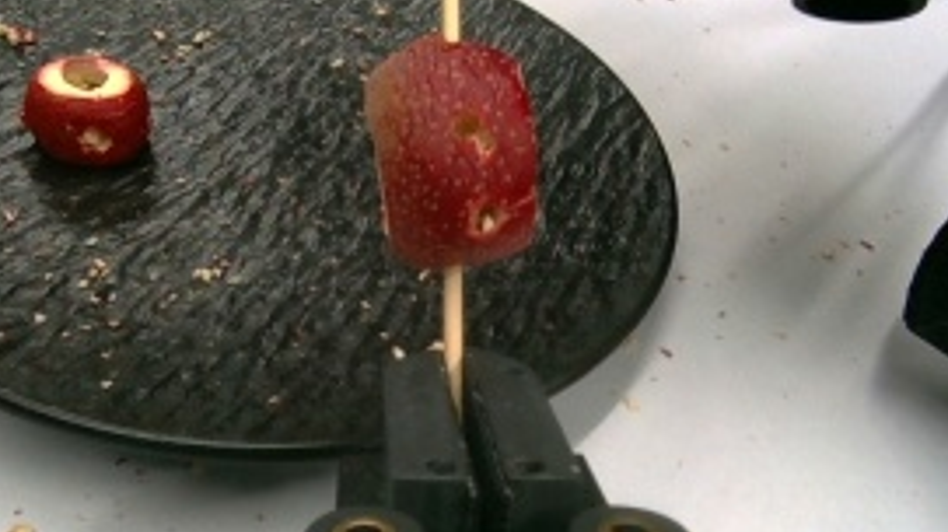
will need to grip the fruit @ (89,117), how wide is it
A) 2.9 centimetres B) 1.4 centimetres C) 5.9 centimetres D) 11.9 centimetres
A) 2.9 centimetres
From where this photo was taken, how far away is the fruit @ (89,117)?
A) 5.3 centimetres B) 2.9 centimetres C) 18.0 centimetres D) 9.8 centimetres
C) 18.0 centimetres
